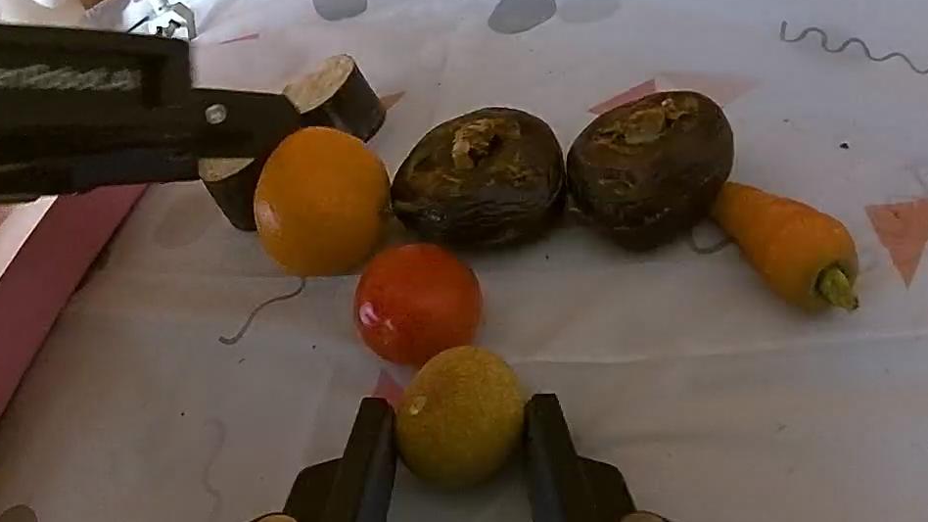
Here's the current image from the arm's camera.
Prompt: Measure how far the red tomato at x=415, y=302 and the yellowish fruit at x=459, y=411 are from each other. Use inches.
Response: The distance is about 1.2 in.

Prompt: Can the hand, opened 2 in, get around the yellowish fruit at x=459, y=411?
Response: Yes

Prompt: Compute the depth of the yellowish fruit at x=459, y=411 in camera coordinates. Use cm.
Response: Depth: 10.6 cm.

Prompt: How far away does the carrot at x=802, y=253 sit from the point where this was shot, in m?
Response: Somewhere near 0.110 m.

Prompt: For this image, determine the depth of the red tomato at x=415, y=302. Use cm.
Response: Close to 12.8 cm.

